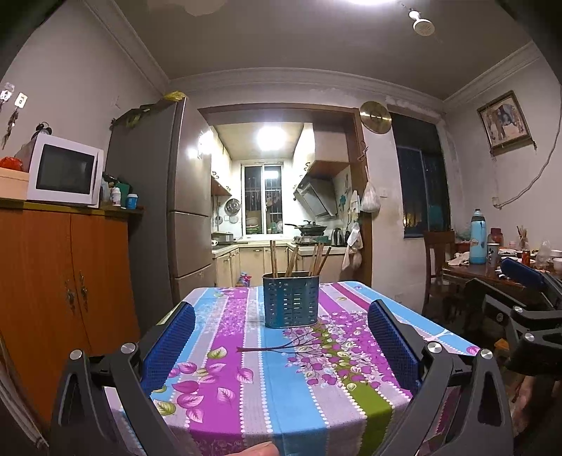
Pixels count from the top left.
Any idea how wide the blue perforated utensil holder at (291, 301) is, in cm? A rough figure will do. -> Around 14 cm.
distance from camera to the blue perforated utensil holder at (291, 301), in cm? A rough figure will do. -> Around 54 cm.
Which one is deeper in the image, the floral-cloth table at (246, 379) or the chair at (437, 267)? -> The chair.
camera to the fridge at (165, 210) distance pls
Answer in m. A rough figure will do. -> Around 1.01 m.
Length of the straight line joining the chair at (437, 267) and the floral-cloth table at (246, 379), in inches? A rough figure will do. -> Around 85 in.
